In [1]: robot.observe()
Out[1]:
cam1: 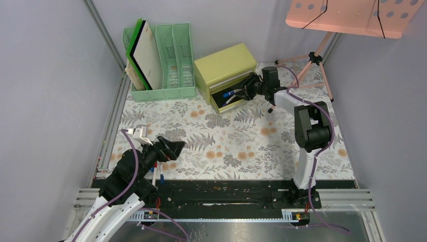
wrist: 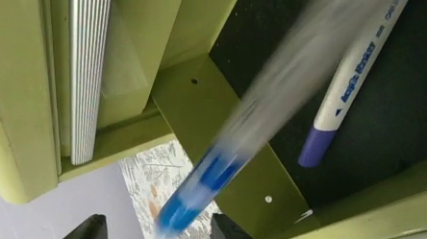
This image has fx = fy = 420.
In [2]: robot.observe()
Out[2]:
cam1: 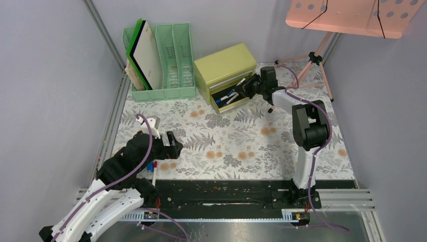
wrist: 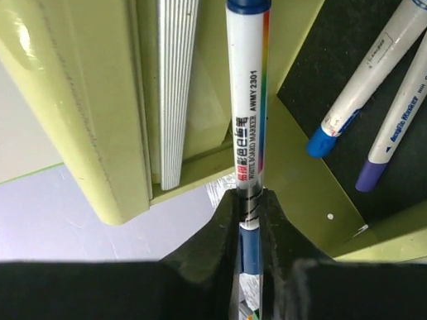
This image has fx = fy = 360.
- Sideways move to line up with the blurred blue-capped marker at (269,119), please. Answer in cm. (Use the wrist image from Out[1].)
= 3.8 right
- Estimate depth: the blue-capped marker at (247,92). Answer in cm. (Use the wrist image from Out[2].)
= 9.8
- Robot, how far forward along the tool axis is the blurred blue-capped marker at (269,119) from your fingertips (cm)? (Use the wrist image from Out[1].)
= 2.2
